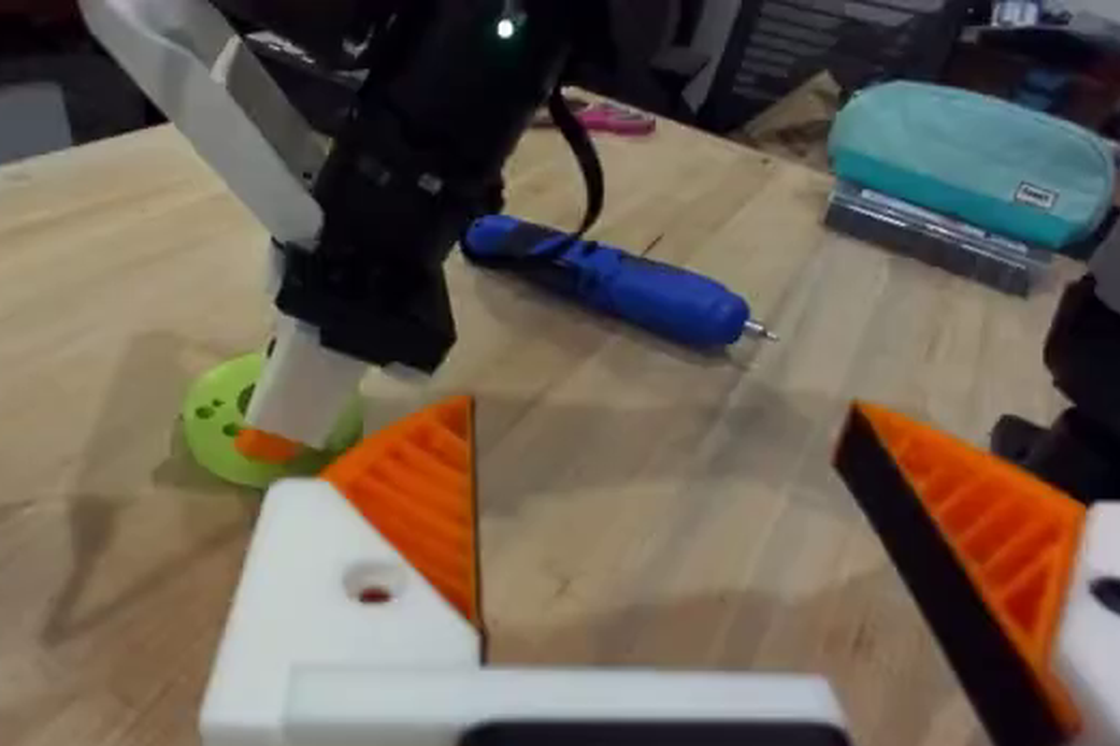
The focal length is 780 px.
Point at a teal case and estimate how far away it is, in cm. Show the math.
Pixel: (949, 149)
Edge pixels: (955, 216), (993, 100)
Size in the image = sqrt((993 - 955)^2 + (216 - 100)^2) = 122 px
Real size ≈ 11.2 cm
Distance = focal length * real size / size in the image = 780 * 11.2 / 122 = 71.6 cm
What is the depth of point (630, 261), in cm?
53.7
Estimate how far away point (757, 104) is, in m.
1.772
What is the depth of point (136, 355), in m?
0.440
